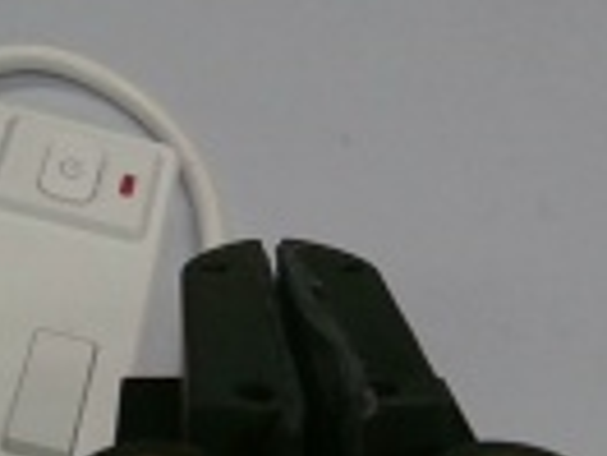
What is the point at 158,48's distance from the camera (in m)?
0.308

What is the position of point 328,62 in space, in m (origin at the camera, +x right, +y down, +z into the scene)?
(0.007, -0.052, 0.326)

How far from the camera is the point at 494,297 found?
286 millimetres

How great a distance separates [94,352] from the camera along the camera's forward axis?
21.0 cm

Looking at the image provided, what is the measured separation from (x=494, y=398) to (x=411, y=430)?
191 mm

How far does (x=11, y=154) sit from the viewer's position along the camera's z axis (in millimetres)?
233

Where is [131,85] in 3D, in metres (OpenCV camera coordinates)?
(-0.050, -0.040, 0.286)

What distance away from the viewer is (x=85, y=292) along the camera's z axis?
219mm

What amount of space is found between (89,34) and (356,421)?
245mm

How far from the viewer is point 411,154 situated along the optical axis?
311 millimetres

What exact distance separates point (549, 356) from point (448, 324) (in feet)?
0.097

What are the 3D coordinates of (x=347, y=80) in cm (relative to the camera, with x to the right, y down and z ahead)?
(1.3, -4.6, 32.3)

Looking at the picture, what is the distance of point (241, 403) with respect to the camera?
0.081 metres

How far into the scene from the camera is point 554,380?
27.4cm

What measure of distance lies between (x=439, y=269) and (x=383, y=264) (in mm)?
17

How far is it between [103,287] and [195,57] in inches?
4.37

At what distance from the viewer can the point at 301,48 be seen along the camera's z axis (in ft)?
1.071
